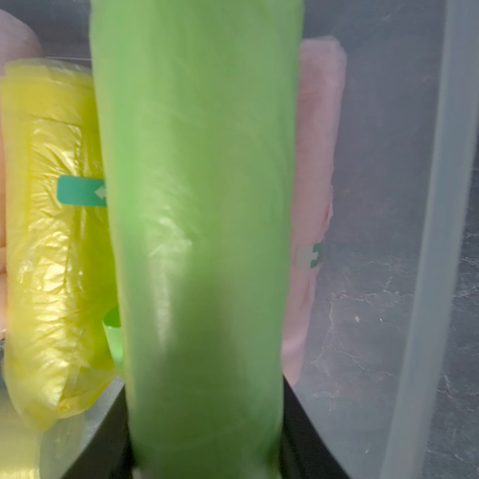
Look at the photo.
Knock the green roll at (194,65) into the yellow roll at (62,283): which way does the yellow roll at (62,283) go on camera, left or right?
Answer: left
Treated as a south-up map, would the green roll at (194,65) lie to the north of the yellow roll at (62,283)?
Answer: no
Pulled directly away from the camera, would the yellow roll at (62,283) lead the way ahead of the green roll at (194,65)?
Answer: yes
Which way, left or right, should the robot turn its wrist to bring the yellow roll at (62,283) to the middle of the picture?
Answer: left
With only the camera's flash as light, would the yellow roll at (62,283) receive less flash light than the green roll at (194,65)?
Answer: yes
